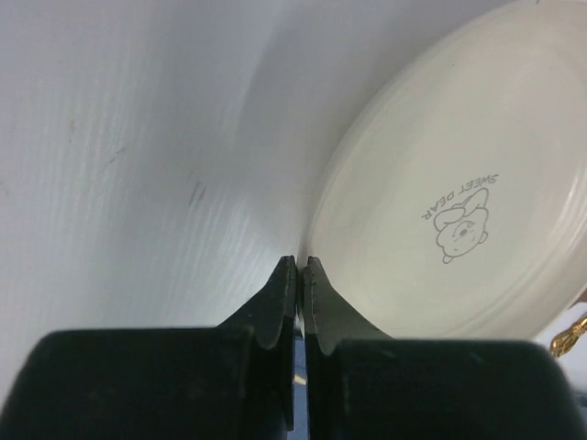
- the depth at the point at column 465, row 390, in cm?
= 3.0
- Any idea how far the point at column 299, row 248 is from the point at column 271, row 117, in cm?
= 6.6
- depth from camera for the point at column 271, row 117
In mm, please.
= 156
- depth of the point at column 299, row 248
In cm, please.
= 18.3
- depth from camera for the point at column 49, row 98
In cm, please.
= 13.9
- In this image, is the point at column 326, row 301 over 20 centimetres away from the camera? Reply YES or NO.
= NO
